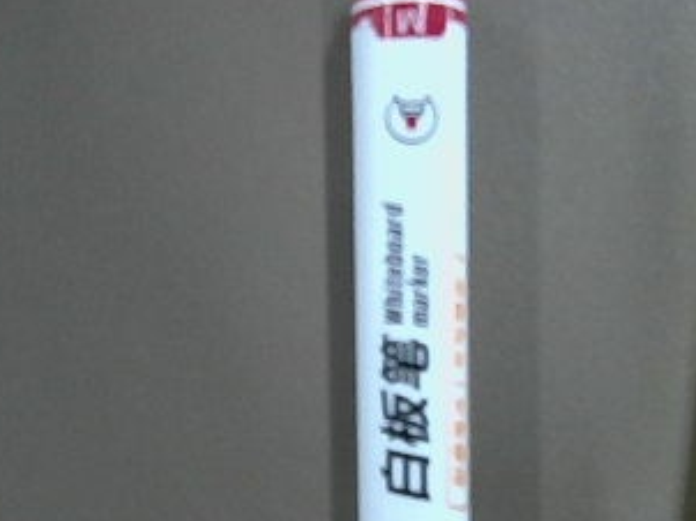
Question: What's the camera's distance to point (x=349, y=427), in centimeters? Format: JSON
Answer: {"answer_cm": 15.2}

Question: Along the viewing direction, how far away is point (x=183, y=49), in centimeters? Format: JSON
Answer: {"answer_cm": 15.5}

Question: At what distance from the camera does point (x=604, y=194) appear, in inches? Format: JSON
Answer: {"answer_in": 6.0}

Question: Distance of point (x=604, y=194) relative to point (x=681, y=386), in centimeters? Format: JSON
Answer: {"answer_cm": 3.0}

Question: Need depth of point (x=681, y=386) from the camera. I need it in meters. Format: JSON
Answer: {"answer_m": 0.152}

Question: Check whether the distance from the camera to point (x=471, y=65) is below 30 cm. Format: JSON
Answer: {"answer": true}

